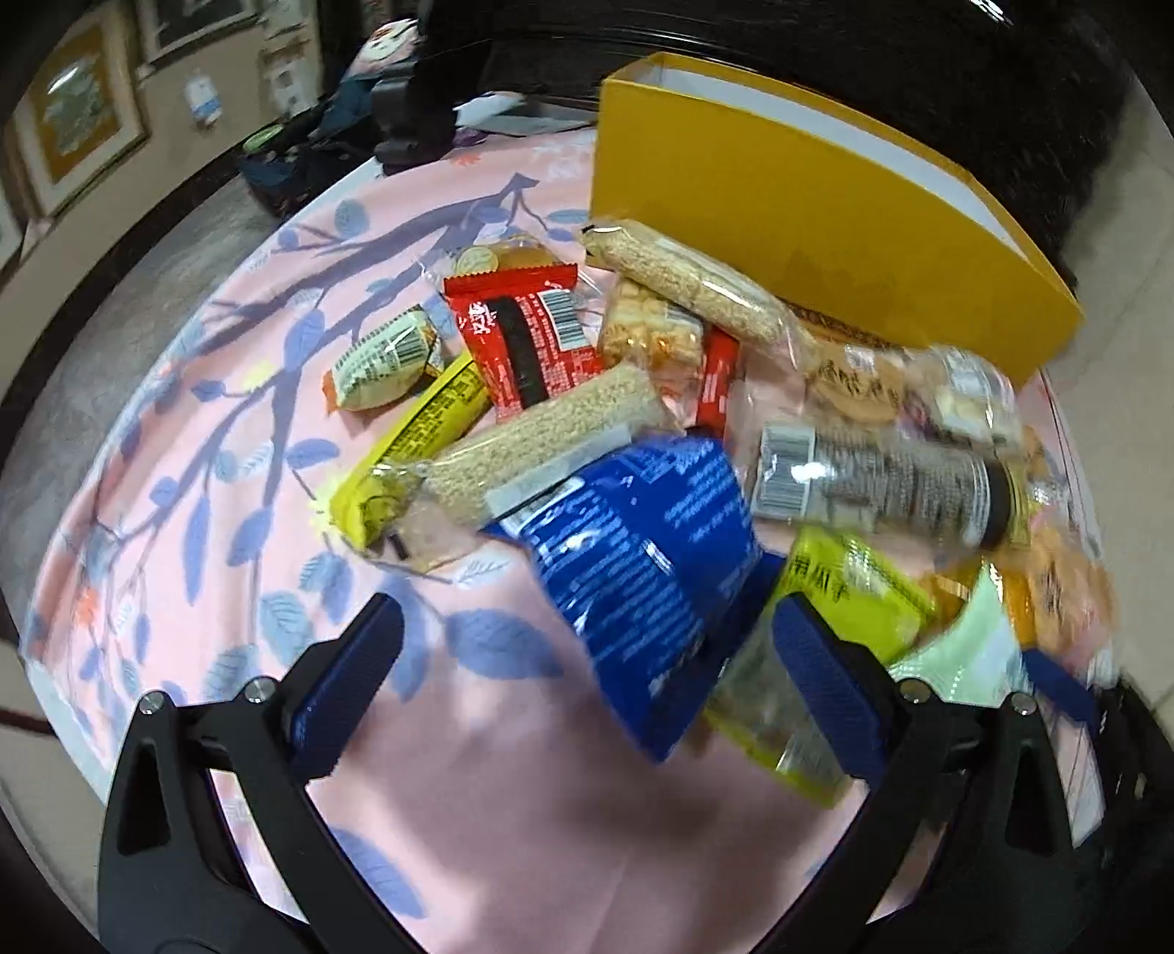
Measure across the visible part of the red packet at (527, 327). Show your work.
True size ≈ 4.8 cm
Edge pixels: (470, 351), (575, 308)
Apparent size = sqrt((575 - 470)^2 + (351 - 308)^2) = 113 px
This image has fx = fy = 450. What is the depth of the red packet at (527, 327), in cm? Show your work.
Distance from the camera = focal length * true size / apparent size = 450 * 4.8 / 113 = 19.1 cm
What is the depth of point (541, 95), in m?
0.481
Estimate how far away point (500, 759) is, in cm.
13.0
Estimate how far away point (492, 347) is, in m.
0.172
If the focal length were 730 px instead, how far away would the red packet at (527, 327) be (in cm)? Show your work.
Distance from the camera = focal length * true size / apparent size = 730 * 4.8 / 113 = 31.0 cm
